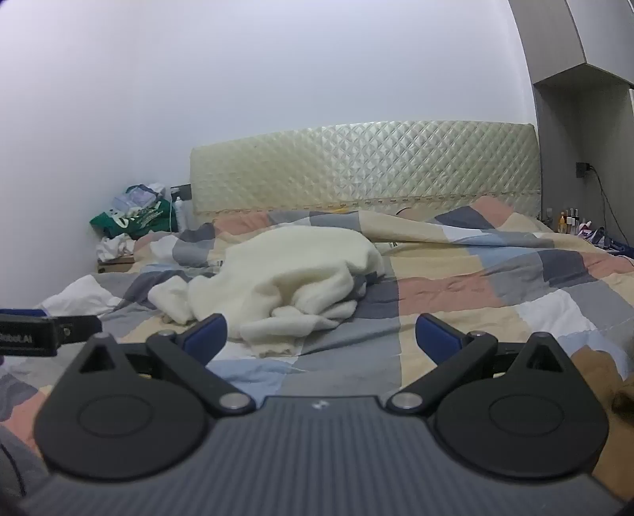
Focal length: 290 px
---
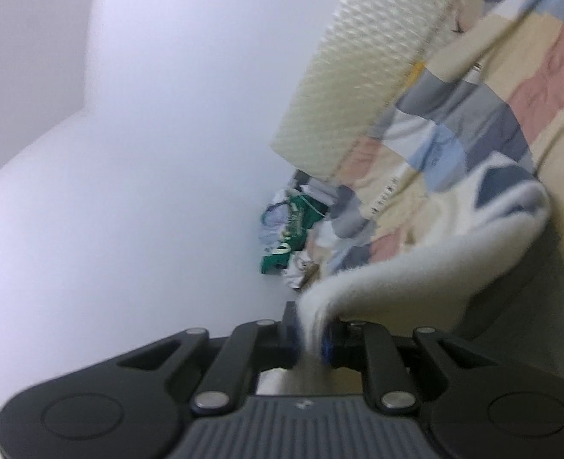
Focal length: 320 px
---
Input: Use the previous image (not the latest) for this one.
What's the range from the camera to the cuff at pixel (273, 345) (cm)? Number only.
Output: 45.9
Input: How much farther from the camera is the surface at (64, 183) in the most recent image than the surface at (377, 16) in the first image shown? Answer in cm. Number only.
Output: 32.6
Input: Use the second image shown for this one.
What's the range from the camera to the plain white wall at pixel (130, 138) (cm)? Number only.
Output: 173.4
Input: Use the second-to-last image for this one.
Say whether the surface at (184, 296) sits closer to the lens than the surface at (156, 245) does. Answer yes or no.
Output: Yes
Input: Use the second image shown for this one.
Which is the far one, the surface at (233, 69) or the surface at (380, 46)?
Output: surface at (233, 69)
